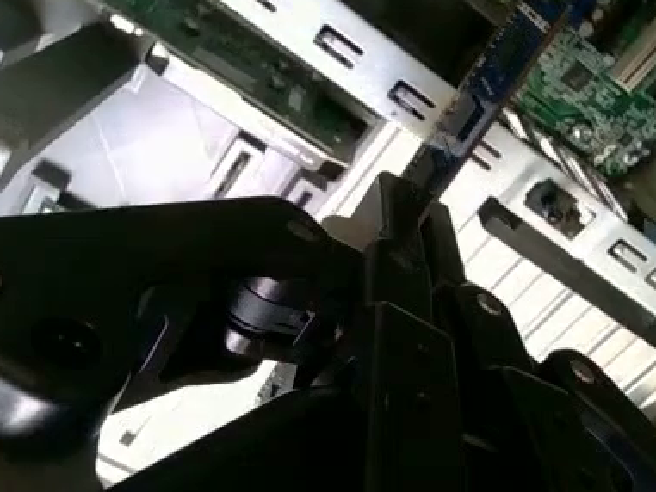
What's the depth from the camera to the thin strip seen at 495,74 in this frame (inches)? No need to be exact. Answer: 5 inches or so.
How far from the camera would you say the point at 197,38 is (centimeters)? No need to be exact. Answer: Approximately 27 centimeters.
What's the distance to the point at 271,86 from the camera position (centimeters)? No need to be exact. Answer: 28 centimeters, roughly.
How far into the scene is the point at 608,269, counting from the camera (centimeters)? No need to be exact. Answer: I'd say 19 centimeters.
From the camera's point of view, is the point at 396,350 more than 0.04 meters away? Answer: Yes.
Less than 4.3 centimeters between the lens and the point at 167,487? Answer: No.
